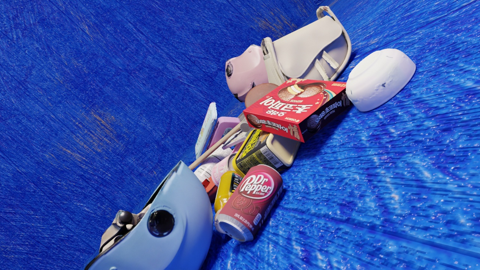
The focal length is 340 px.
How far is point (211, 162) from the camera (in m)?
0.97
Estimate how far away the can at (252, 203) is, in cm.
53.5
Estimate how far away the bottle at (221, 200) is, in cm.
66.2
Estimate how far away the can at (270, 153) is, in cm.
67.7
